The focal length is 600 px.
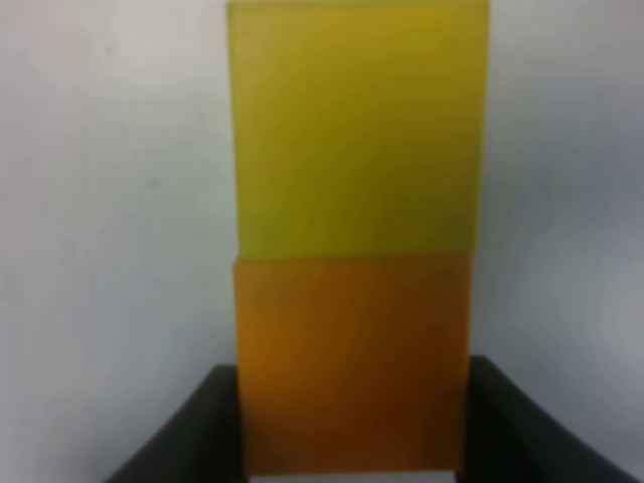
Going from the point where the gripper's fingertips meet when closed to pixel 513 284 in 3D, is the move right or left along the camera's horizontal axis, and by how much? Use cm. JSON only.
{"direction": "right", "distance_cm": 3.9}

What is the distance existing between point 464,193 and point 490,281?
0.042 m

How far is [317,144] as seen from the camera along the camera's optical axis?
0.099 meters

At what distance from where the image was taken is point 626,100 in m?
0.134

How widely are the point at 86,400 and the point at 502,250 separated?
0.099 metres

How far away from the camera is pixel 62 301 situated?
133 mm

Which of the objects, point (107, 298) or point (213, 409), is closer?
point (213, 409)

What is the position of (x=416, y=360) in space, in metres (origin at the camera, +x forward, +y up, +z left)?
(0.105, -0.020, -0.017)

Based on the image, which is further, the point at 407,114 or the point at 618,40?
the point at 618,40

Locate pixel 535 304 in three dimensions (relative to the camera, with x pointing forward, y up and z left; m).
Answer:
(0.140, -0.014, -0.050)

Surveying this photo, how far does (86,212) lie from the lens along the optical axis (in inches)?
5.11

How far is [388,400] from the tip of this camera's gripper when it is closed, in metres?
0.016

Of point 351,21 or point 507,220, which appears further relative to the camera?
point 507,220

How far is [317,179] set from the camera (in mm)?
100

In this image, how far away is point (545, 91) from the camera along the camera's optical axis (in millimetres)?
131

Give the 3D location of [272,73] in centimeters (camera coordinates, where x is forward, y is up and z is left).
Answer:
(9.7, 2.7, 0.8)

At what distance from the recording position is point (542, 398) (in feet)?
0.474

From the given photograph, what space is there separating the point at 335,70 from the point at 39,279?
8.0cm

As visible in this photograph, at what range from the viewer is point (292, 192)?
10.1 centimetres

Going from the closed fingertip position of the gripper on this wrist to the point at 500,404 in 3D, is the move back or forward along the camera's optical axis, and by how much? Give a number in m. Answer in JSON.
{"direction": "back", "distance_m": 0.024}

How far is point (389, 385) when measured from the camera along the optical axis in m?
0.106

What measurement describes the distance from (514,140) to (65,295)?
10.3cm

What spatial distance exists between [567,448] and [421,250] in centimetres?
3.7

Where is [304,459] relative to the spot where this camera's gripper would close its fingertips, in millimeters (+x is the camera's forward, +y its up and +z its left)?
(-12, -7, 7)
